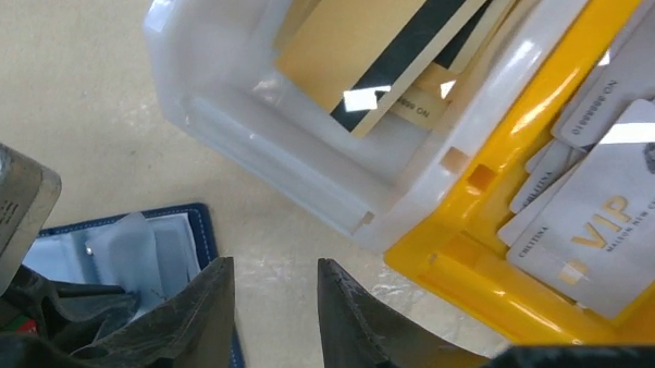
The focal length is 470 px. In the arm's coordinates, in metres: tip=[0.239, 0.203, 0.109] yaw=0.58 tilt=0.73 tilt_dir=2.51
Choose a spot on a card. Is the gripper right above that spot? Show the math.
Card: at (642, 200)
Spot straight below the gripper: (320, 227)
Gap right in the image ≈ 0.130 m
Gap up in the image ≈ 0.015 m
Image right, in the arm's axes = (cos(yaw), sin(yaw)) = (cos(0.58), sin(0.58)) = (0.836, 0.548)
Image up, in the arm's axes = (-sin(yaw), cos(yaw)) = (-0.548, 0.836)
Move = gap right × image right + gap up × image up = 0.130 × (0.836, 0.548) + 0.015 × (-0.548, 0.836) = (0.100, 0.084) m
New position = tip + move = (0.239, 0.203) + (0.100, 0.084) = (0.339, 0.287) m
Length of the move = √(0.100² + 0.084²) = 0.131 m
Lined up (within 0.02 m)? 0.131 ≥ 0.02, so no
